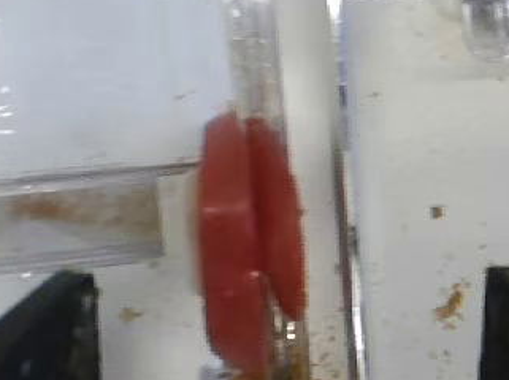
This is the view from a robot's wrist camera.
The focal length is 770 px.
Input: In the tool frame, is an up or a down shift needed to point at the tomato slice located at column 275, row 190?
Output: Down
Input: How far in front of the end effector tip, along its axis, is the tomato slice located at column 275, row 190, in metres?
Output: 0.094 m
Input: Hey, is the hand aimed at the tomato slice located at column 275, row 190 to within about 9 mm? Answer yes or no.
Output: No
